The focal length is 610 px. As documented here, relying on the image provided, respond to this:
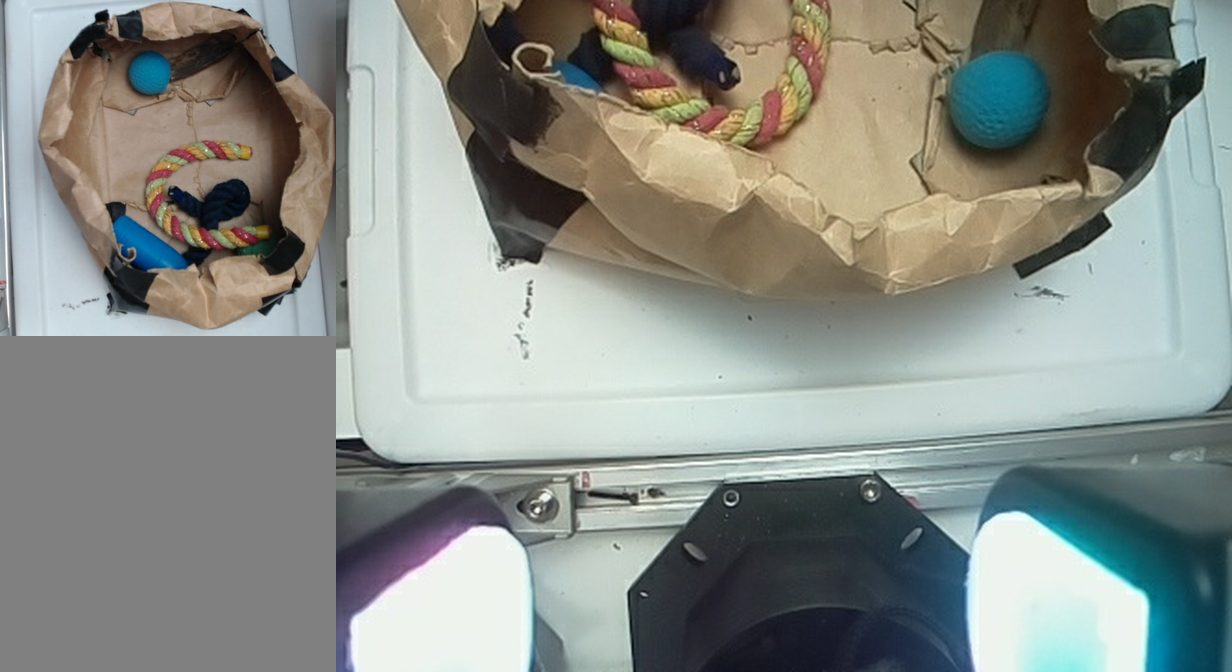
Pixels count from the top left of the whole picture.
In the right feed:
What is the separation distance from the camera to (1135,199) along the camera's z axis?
0.992 feet

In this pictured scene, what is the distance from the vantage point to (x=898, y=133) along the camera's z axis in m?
0.287

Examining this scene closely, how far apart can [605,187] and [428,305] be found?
0.510 ft

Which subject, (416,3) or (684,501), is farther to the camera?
(684,501)

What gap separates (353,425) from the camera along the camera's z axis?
0.275 metres

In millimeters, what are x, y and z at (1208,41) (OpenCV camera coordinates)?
(221, -151, 305)

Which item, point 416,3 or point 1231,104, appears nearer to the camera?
point 416,3

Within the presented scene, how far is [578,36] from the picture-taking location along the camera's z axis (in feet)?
0.889

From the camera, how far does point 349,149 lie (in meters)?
0.269

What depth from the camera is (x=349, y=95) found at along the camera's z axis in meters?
0.270

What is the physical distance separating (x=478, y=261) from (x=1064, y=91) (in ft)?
0.913

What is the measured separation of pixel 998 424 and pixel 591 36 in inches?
10.05

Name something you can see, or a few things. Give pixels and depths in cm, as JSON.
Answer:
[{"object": "blue ball", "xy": [998, 99], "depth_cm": 25.6}, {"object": "white lid", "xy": [776, 355], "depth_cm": 28.6}]

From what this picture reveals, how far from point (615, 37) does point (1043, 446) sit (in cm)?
26.7

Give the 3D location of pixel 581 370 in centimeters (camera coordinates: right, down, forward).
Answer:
(-9.4, 1.6, 27.9)

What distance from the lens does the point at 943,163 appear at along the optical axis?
0.286 m

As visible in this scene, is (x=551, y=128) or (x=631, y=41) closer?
(x=551, y=128)

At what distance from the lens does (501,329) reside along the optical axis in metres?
0.276
